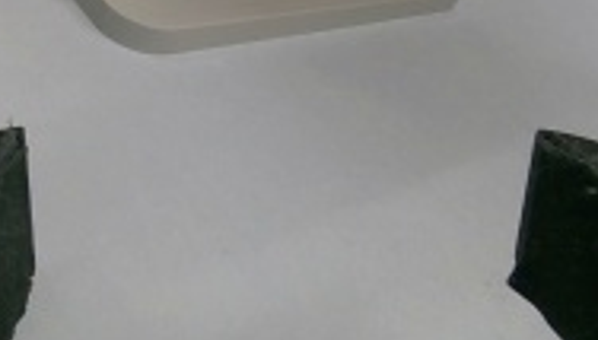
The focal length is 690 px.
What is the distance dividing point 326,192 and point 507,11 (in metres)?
0.25

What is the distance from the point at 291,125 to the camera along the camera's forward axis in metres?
0.26

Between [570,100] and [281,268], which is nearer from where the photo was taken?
[281,268]

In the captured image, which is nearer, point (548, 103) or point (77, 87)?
point (77, 87)

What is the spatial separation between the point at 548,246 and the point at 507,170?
207 millimetres

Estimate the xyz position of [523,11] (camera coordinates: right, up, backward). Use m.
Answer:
(0.140, 0.101, -0.448)

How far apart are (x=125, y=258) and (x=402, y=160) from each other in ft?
0.42

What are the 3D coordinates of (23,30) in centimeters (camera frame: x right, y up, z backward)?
(-9.7, 4.9, -23.1)

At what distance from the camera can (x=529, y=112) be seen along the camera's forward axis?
0.35 metres

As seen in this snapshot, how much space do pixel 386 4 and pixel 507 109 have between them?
0.255 feet

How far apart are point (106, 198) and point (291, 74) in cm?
11.3

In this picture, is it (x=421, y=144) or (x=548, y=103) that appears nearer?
(x=421, y=144)

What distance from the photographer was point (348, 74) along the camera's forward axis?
0.993 ft

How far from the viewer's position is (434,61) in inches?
13.59

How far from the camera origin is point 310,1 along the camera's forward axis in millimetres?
316

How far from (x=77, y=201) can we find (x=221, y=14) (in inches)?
4.60

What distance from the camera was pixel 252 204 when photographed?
221 millimetres

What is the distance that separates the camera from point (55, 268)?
0.566 ft

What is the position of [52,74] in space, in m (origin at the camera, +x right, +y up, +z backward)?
(-0.083, 0.032, -0.222)

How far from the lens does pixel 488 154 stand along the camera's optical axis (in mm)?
304

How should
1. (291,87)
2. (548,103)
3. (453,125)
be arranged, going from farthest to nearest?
1. (548,103)
2. (453,125)
3. (291,87)

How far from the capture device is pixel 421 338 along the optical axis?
21.3cm

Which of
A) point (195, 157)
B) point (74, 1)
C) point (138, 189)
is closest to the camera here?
point (138, 189)
